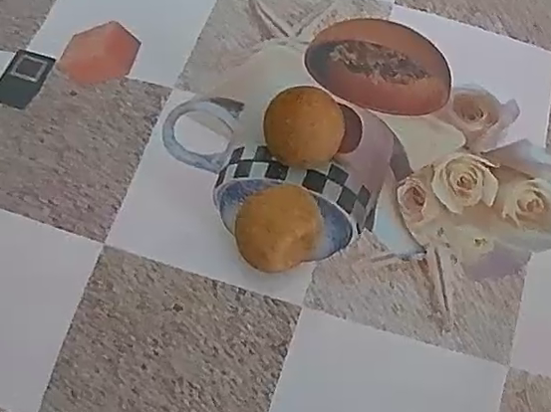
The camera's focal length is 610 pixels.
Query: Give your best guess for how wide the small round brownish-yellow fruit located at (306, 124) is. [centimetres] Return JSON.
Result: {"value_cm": 2.5}
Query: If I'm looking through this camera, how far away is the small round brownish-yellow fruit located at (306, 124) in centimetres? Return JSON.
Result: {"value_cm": 18.1}
